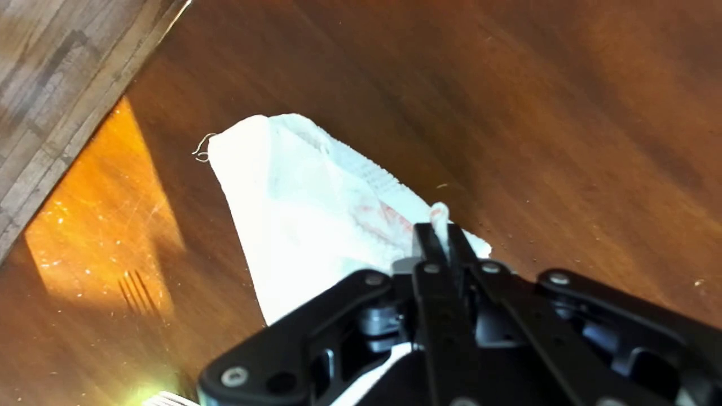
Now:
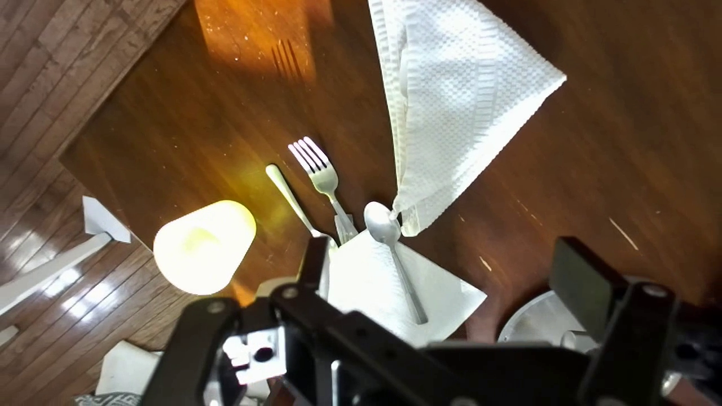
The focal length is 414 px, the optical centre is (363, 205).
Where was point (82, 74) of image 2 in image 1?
hidden
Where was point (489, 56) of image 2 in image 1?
hidden
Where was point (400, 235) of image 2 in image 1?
out of view
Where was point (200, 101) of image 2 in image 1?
[43, 345]
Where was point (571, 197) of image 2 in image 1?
out of view
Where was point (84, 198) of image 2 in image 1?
hidden
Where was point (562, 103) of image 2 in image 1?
hidden
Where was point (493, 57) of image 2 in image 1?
hidden
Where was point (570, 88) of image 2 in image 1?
hidden
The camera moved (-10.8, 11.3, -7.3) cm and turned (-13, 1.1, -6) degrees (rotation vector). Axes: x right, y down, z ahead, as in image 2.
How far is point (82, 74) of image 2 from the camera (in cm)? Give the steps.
Same point in image 1: hidden, so can't triangulate
Estimated depth ≈ 122.5 cm
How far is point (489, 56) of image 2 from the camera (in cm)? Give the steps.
Same point in image 1: hidden, so can't triangulate
Estimated depth ≈ 33.7 cm
